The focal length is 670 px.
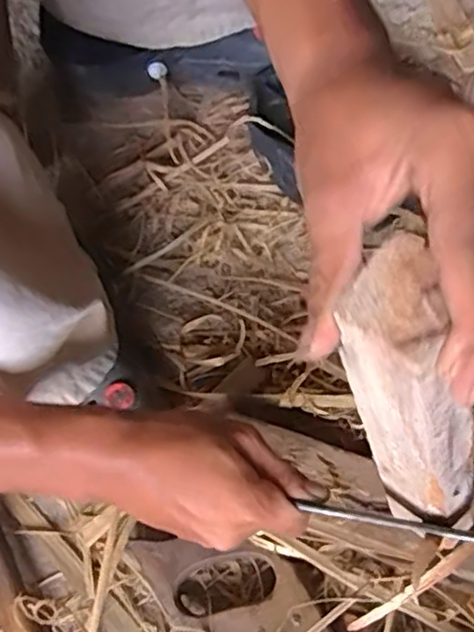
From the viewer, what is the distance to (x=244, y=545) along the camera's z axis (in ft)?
1.577

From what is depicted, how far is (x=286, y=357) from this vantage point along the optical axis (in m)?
0.517

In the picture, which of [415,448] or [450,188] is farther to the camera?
[415,448]

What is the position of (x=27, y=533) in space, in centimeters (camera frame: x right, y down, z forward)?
(-15.9, 16.9, 51.6)

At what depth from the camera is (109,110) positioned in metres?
0.657

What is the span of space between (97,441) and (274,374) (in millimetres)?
201

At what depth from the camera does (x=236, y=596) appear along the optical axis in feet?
1.589

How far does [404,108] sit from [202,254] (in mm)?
356

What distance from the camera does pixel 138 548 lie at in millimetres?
482

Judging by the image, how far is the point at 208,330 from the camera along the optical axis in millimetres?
570

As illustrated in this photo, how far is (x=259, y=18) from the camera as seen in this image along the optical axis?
0.297m

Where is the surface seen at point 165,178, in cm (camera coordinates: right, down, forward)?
(-5.6, -11.0, 59.6)

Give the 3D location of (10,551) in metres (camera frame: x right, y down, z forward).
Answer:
(-0.167, 0.178, 0.501)

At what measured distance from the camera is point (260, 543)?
1.534ft

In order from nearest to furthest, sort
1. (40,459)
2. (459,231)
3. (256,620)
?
(459,231) → (40,459) → (256,620)

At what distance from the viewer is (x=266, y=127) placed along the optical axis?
1.884 feet

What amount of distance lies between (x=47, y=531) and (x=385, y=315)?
378mm

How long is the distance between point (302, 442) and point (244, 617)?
0.132m

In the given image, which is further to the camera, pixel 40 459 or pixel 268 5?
pixel 40 459

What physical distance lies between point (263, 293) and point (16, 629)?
32.0cm

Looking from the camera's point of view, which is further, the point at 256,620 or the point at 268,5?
the point at 256,620

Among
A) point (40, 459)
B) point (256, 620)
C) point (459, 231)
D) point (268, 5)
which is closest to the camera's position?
point (459, 231)

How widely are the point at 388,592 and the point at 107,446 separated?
0.760 ft
